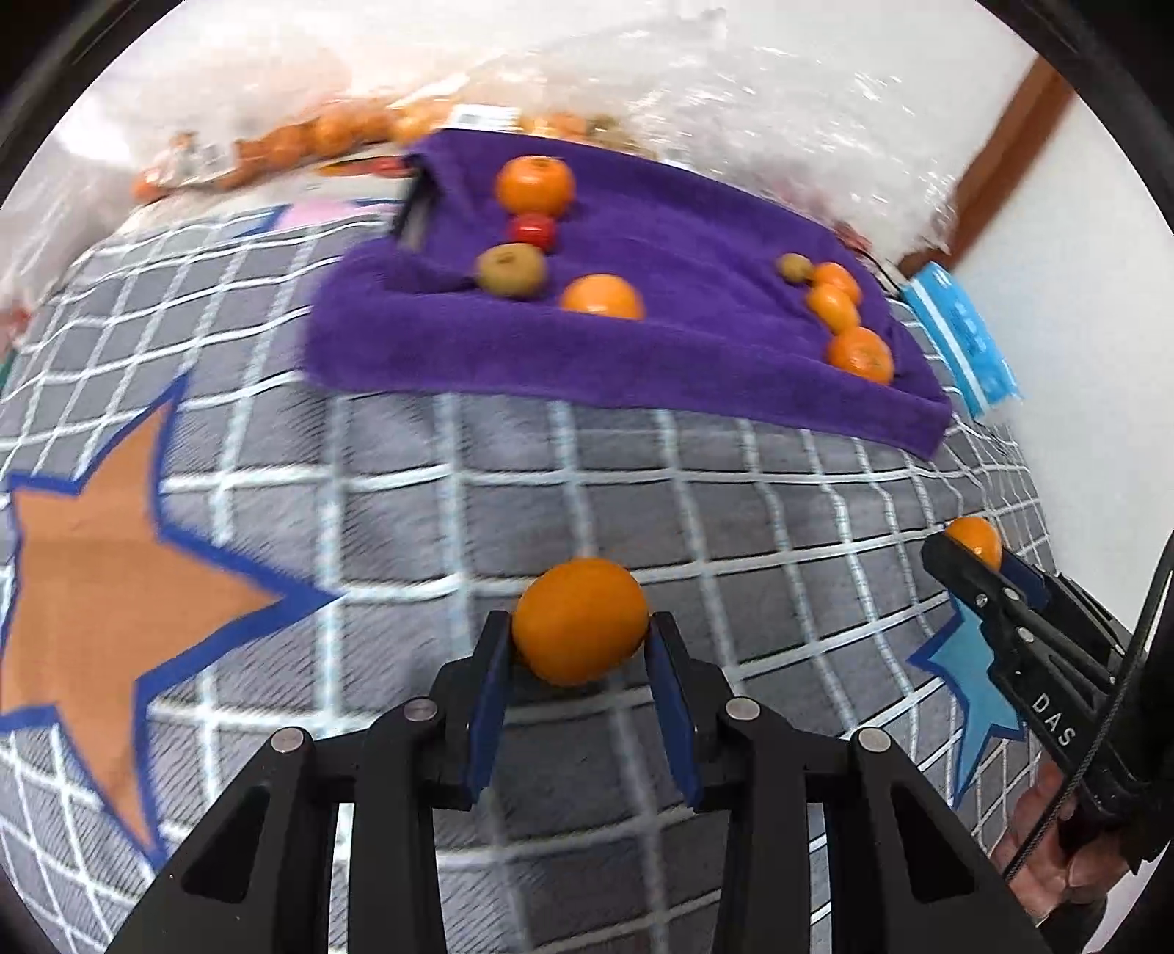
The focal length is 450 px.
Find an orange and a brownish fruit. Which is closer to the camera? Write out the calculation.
Orange: at (580, 617), depth ≈ 10.4 cm
Brownish fruit: at (511, 269), depth ≈ 16.7 cm
Compare the depths: 10.4 < 16.7
Answer: orange
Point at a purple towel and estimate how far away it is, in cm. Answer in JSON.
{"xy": [731, 369], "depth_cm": 16.8}
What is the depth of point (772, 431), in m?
0.198
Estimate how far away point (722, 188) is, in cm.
26.4
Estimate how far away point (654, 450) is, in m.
0.174
